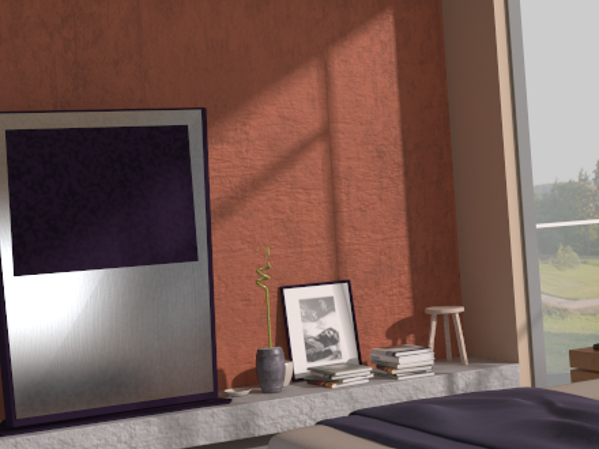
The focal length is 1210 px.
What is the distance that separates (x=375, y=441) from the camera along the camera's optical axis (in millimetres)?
3709

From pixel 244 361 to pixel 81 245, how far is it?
1346 mm

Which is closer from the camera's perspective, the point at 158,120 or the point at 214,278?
the point at 158,120

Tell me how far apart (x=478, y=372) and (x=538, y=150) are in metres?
17.2

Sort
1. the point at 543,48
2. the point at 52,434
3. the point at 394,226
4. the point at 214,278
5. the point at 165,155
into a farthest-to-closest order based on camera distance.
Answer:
1. the point at 543,48
2. the point at 394,226
3. the point at 214,278
4. the point at 165,155
5. the point at 52,434

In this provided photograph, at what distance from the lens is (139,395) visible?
6.30 m

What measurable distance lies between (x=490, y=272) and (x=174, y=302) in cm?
207

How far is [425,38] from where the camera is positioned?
25.0 feet

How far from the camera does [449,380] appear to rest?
22.9ft

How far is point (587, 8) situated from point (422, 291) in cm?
1721

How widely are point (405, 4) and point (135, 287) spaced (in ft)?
8.53

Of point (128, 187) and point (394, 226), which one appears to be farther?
point (394, 226)

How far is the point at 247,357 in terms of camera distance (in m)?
7.09

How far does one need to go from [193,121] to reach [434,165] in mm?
1821

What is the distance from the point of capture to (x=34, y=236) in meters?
6.13

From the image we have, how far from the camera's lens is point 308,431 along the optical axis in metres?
3.95

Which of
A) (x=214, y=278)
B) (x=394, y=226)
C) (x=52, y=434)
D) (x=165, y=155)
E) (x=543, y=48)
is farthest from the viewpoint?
(x=543, y=48)

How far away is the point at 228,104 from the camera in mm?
7047

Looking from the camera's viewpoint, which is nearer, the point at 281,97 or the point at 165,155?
the point at 165,155

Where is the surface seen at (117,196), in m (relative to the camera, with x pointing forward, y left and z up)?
(6.33, 0.94, 0.15)

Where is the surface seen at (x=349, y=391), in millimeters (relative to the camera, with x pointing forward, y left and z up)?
(6714, -276, -909)

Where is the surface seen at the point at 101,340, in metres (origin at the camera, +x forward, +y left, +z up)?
(6.24, 1.00, -0.58)

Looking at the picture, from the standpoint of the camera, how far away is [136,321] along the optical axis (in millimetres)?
6324
